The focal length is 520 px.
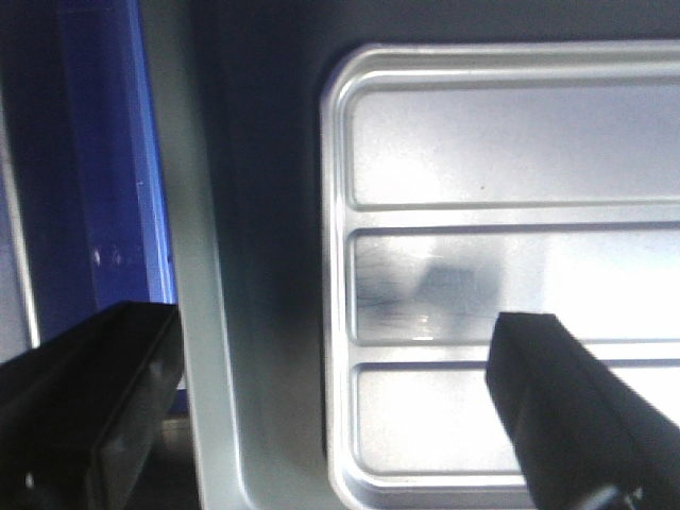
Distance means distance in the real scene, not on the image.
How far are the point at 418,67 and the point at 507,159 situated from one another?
36mm

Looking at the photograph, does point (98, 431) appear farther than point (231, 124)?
No

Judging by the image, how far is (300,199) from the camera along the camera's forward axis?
15.2 centimetres

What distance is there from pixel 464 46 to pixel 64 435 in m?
0.122

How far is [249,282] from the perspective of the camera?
0.160m

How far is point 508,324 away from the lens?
111mm

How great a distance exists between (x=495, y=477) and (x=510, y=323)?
0.088 meters

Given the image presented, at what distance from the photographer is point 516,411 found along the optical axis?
10.3 centimetres

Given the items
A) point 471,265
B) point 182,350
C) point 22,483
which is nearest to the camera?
point 22,483

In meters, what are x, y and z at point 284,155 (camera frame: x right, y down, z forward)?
(-0.012, -0.021, 0.148)

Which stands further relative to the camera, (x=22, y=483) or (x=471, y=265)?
(x=471, y=265)

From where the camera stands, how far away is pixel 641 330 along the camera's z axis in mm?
155

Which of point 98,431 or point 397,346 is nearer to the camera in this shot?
point 98,431

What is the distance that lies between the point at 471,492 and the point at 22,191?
0.537ft

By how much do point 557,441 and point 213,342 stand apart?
0.104 m

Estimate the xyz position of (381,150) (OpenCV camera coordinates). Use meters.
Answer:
(0.015, -0.022, 0.146)

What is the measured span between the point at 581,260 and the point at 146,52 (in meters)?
0.132

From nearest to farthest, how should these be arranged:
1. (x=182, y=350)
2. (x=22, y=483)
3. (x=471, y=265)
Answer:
1. (x=22, y=483)
2. (x=182, y=350)
3. (x=471, y=265)

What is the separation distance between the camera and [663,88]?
14.2 centimetres

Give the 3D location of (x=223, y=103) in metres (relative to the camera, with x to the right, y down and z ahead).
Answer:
(-0.029, -0.035, 0.144)

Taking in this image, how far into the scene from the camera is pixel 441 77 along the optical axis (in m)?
0.141

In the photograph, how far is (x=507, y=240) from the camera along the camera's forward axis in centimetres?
15.2

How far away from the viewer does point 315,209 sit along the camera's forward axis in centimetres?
15.3
